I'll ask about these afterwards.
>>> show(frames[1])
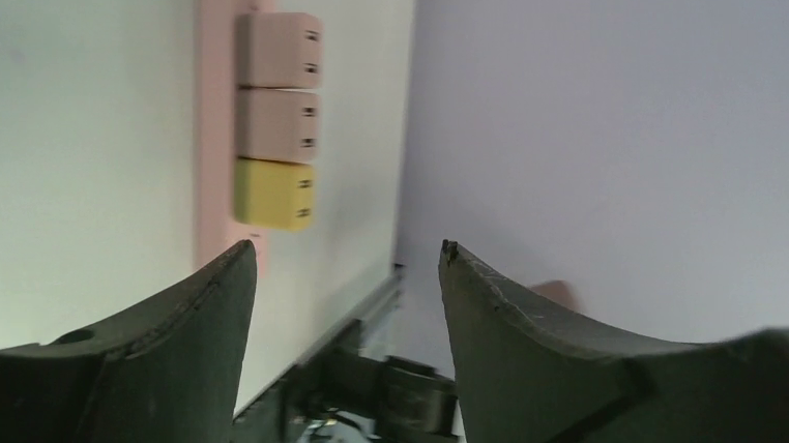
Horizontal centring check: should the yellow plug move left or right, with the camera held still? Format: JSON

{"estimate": "right"}

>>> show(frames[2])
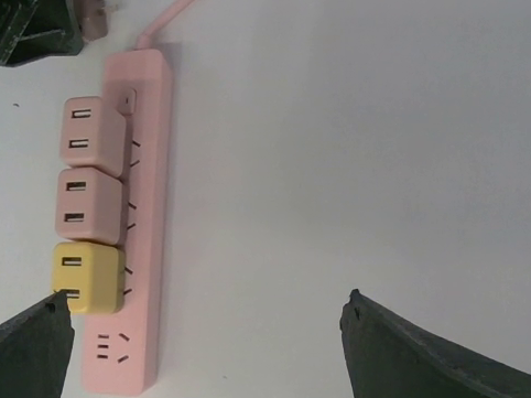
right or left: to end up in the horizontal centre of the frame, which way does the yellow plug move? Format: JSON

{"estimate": "right"}

